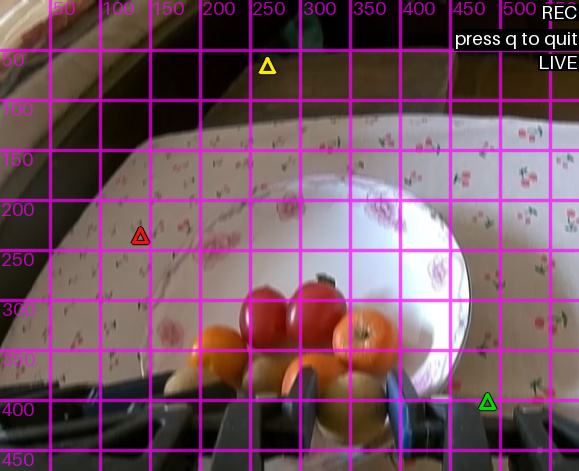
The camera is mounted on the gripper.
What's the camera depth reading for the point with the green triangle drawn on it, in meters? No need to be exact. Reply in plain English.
Close to 0.17 meters.

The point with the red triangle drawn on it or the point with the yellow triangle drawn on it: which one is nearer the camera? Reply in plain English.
That would be the point with the red triangle drawn on it.

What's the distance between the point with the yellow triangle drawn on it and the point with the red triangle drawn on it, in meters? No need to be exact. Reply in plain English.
About 0.30 meters.

